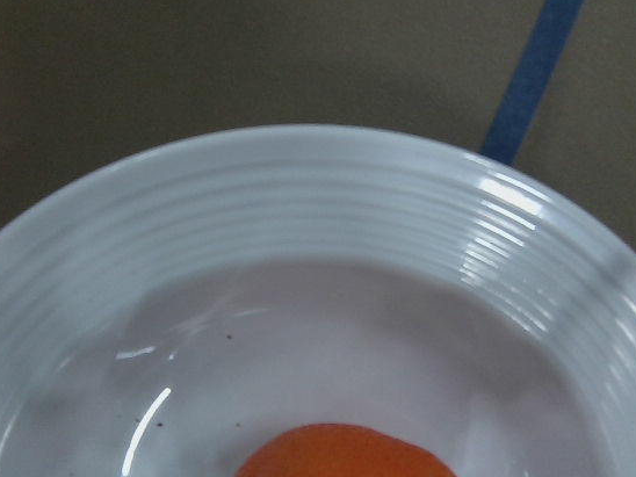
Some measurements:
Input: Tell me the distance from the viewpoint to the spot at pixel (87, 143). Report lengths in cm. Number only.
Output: 14.4
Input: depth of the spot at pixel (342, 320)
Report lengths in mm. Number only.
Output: 142
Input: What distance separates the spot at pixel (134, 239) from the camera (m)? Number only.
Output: 0.121
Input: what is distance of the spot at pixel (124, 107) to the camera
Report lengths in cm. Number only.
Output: 14.4
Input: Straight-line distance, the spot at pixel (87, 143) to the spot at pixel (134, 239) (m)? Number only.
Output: 0.040
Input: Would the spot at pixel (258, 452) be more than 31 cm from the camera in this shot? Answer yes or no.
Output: No
